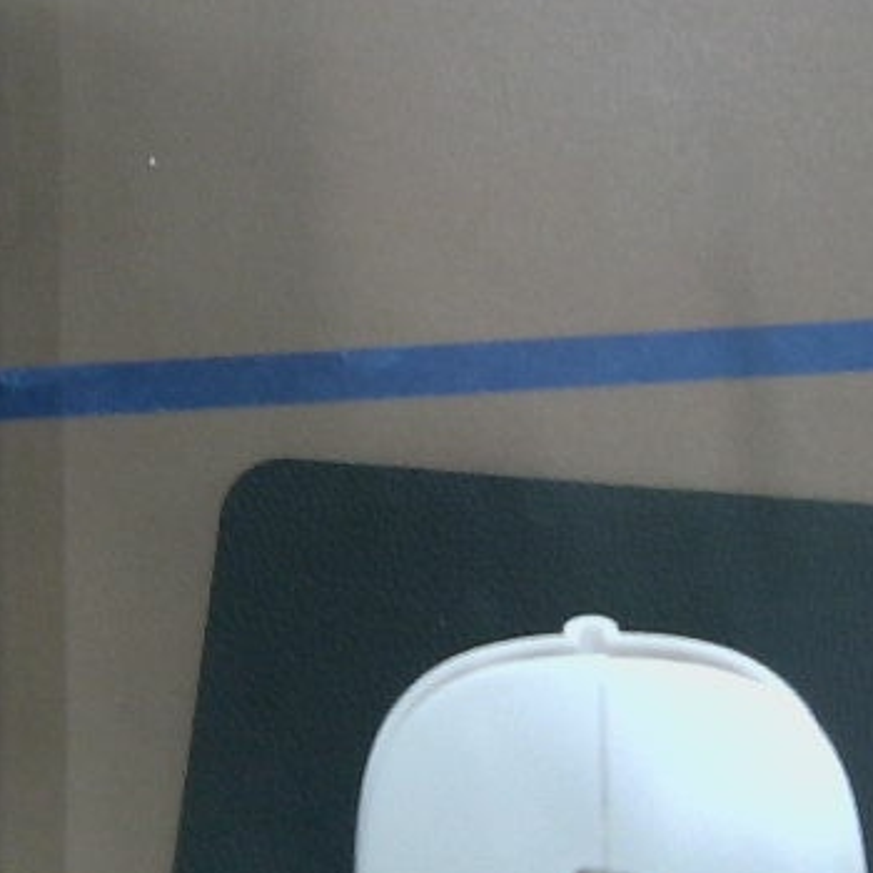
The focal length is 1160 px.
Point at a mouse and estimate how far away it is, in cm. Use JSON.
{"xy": [604, 809], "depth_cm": 13.6}
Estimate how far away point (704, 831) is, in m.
0.139
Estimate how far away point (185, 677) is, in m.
0.204
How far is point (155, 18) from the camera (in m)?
0.228
